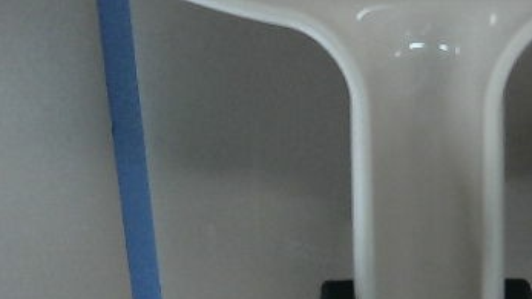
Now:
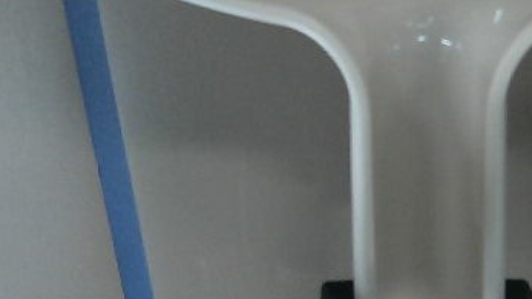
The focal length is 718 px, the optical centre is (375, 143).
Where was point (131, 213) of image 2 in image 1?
[148, 191]
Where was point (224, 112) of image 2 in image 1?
[245, 90]
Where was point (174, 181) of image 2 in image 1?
[192, 159]
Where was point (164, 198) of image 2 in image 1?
[182, 176]
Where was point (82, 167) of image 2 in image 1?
[102, 143]
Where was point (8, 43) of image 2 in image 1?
[39, 16]
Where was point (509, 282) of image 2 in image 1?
on the gripper
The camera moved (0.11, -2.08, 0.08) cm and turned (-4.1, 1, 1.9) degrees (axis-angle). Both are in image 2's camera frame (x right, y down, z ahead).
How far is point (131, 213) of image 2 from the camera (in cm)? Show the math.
Match in image 1: (148, 191)
Lens distortion: small
Without the rotation = (148, 191) rotated by (4.1, -1, -1.9) degrees = (136, 147)
Shift in y = 147 - 213 = -66 px
Pixels from centre = 147 - 143 = 4 px
Depth = (focal length · move down - pixels from centre · move ahead) / shift = (718 · (-2.08) - 4 · 0.08) / (-66) = (-1493.44 - 0.32) / (-66) = -1493.76 / (-66) = 22.6 cm
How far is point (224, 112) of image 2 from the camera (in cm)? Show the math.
Match in image 1: (245, 90)
Lens distortion: small
Without the rotation = (245, 90) rotated by (4.1, -1, -1.9) degrees = (228, 42)
Shift in y = 42 - 112 = -70 px
Pixels from centre = 42 - 143 = -101 px
Depth = (focal length · move down - pixels from centre · move ahead) / shift = (718 · (-2.08) - (-101) · 0.08) / (-70) = (-1493.44 - (-8.08)) / (-70) = -1485.36 / (-70) = 21.2 cm
